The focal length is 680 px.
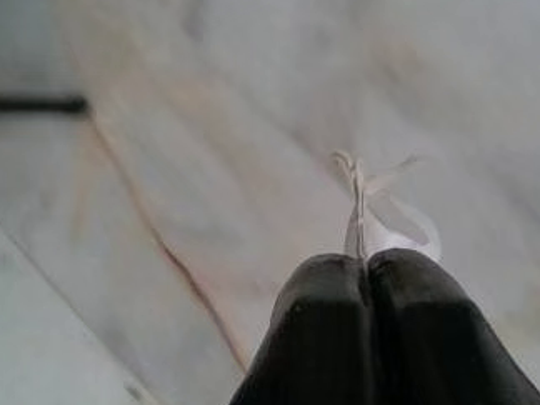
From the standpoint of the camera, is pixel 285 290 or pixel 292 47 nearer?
pixel 285 290

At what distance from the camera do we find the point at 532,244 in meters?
0.565

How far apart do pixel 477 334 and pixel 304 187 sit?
56.8 centimetres

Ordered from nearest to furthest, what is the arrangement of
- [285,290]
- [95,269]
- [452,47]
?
[285,290]
[452,47]
[95,269]

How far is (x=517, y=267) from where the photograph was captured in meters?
0.570

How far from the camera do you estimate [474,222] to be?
0.581m

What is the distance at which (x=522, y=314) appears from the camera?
1.868 feet

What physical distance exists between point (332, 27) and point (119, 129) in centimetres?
24.7

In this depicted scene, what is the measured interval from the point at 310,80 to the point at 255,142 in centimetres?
7.9

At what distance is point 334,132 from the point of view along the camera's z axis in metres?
0.625

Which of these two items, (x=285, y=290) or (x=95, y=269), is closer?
(x=285, y=290)

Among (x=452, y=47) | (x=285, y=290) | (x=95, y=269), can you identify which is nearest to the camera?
(x=285, y=290)

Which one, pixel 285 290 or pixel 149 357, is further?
pixel 149 357

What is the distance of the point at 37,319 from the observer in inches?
29.97

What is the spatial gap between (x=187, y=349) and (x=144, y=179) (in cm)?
17.8

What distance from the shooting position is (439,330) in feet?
0.223

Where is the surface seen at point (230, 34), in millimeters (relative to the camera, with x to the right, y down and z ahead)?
(-37, -162, 663)

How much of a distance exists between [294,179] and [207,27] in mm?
174

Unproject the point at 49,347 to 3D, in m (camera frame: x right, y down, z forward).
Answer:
(-0.241, 0.160, 0.753)

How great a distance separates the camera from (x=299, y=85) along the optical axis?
63.7 centimetres

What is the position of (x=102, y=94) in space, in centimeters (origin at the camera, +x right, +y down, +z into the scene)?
(-17.4, -11.3, 72.5)

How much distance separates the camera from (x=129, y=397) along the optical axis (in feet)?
2.323

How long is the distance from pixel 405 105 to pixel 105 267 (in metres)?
0.353
